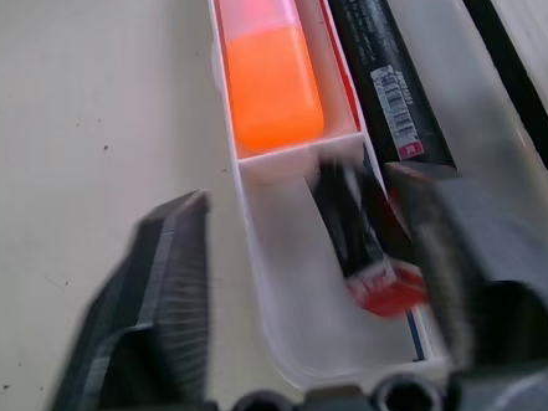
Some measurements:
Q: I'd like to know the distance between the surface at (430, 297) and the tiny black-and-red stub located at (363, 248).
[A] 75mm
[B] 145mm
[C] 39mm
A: C
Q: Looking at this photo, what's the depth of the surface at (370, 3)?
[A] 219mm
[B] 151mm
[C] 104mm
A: B
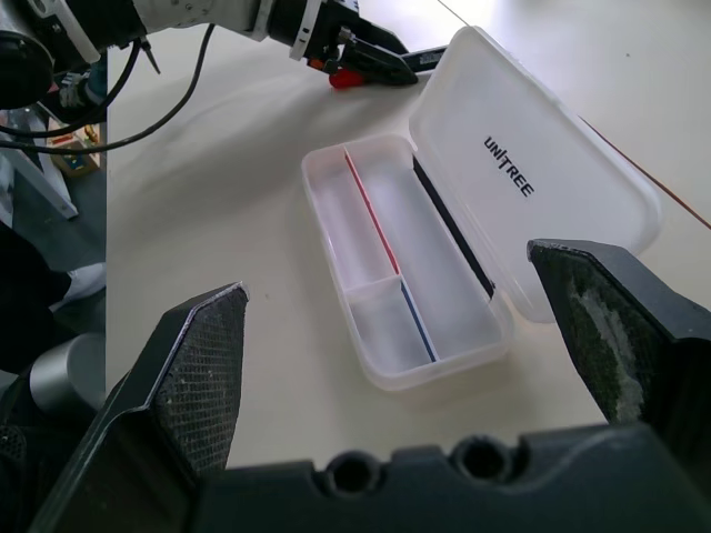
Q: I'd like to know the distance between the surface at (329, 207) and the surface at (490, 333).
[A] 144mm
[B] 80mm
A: A
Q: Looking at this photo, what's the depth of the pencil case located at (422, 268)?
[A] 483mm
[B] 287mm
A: B
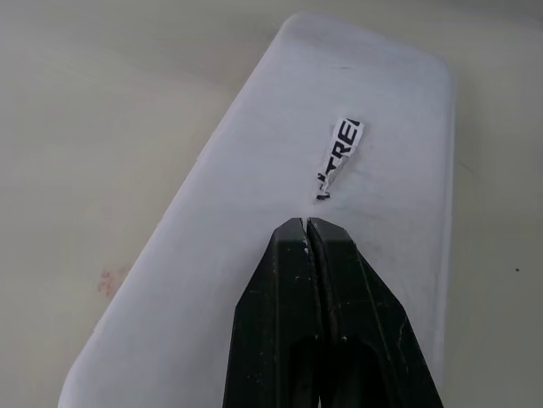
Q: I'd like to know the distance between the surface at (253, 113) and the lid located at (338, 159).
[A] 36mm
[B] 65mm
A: A
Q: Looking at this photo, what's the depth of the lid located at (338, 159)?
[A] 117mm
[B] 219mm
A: A
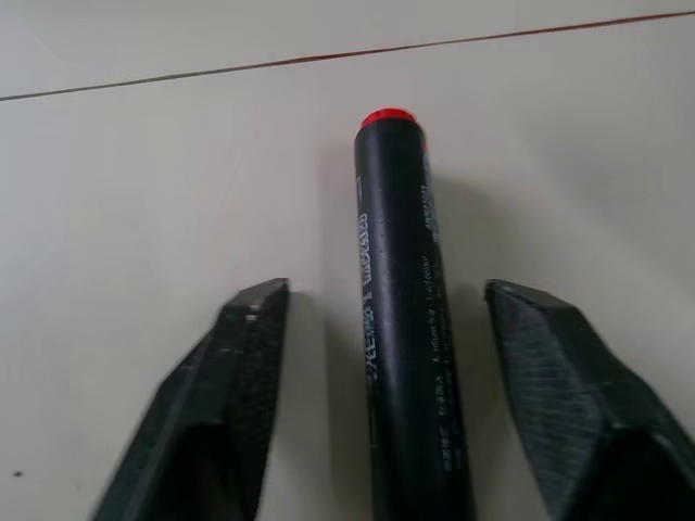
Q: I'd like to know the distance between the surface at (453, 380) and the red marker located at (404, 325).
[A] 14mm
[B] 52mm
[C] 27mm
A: A
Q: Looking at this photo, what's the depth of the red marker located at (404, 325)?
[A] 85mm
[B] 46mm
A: A
